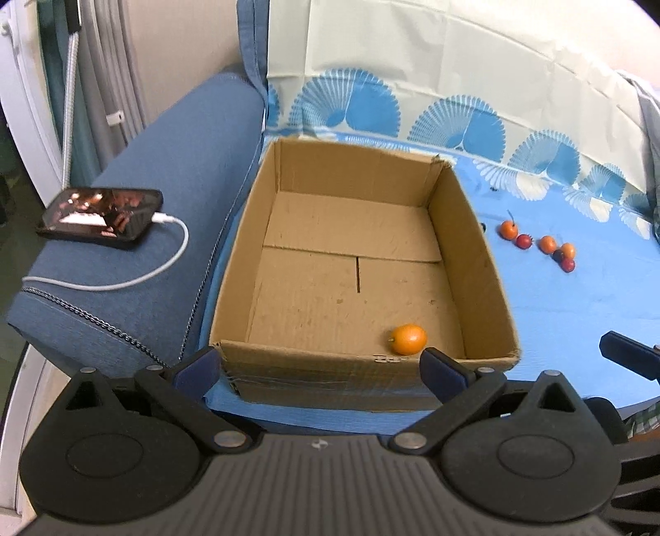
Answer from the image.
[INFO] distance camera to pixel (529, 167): 0.676 metres
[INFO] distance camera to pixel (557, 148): 0.618 metres
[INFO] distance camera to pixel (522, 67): 0.504 metres
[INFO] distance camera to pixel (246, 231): 0.330 metres
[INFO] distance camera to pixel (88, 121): 0.546 metres
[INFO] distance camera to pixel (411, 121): 0.641 metres
